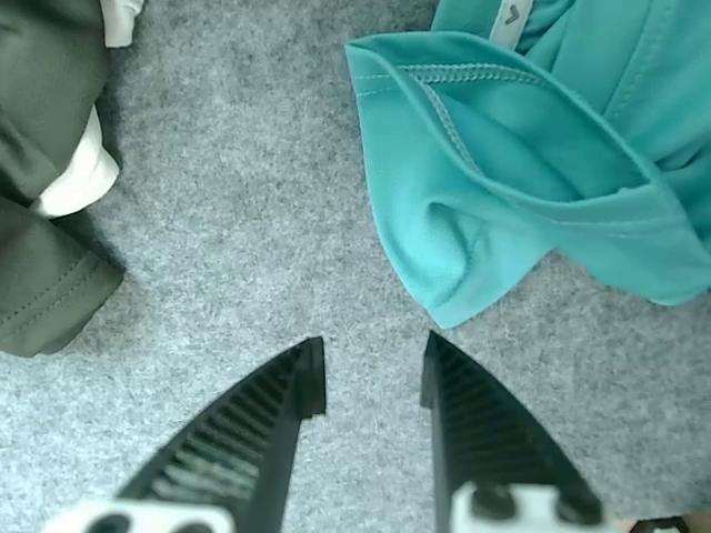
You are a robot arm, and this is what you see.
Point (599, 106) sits 16.9 cm from the camera.
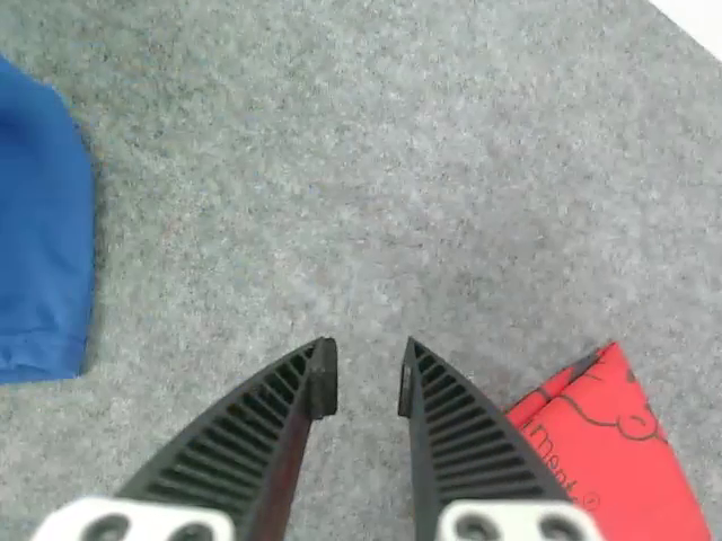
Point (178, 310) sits 27.7 cm from the camera.
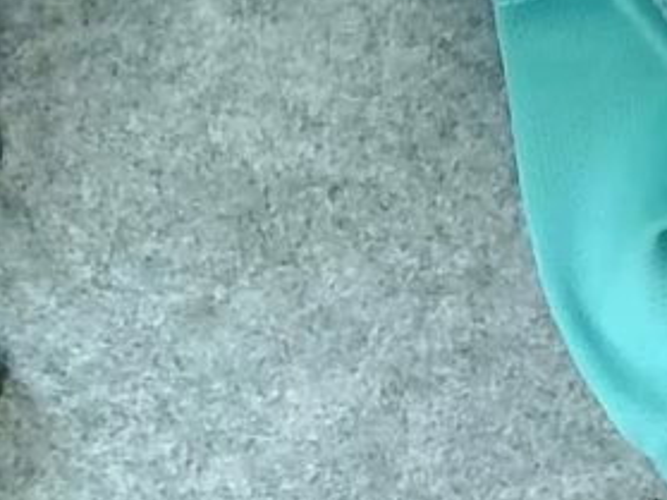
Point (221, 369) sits 20.7 cm from the camera.
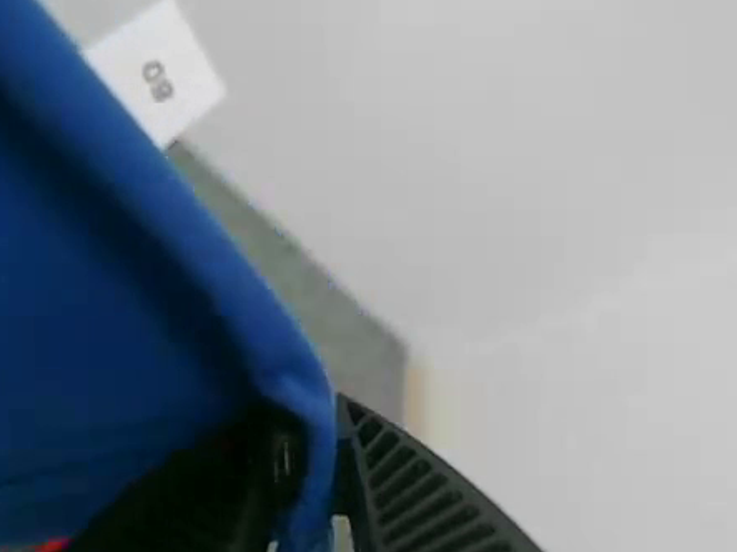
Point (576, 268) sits 67.9 cm from the camera.
